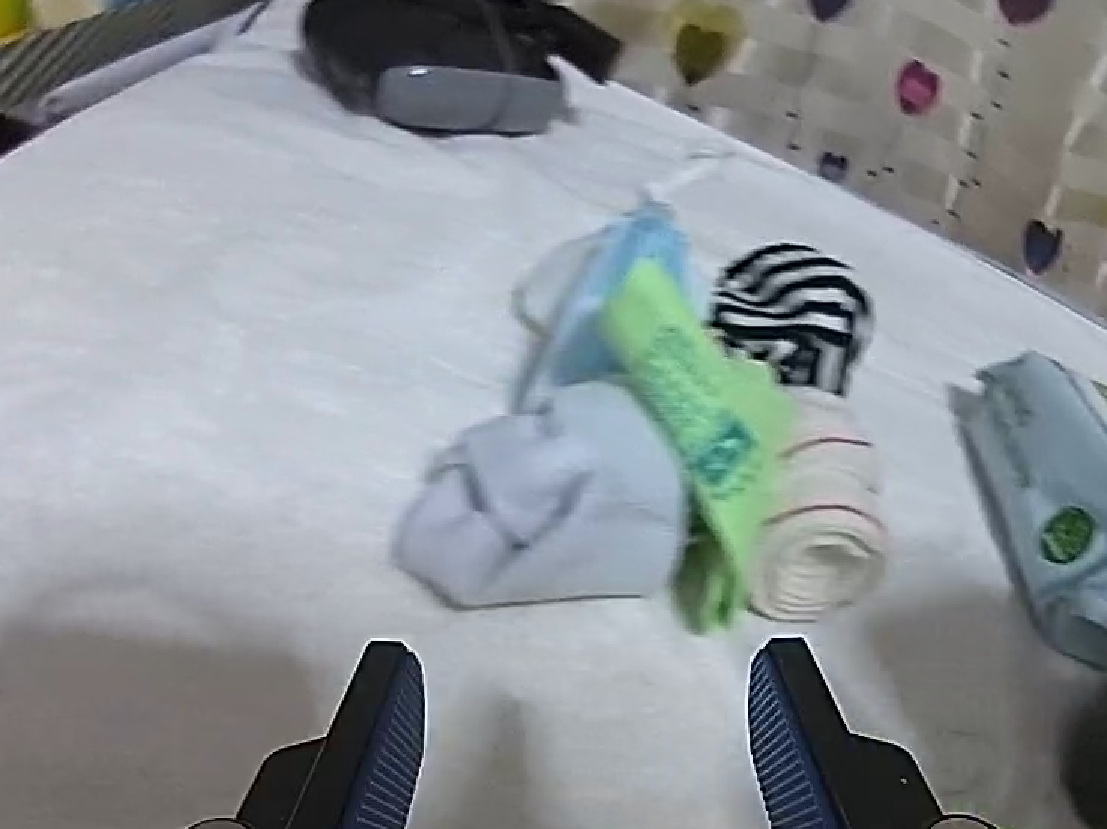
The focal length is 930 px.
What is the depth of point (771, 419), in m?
0.250
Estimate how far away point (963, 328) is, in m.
0.516
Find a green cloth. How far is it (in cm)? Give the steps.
Pixel: (718, 406)
Edges: (667, 273), (752, 563)
Size in the image = √((752 - 667)² + (563 - 273)²) = 302 px
Real size ≈ 7.9 cm
Distance from the camera = focal length · real size / size in the image = 930 · 7.9 / 302 = 24.3 cm
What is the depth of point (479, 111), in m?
0.462
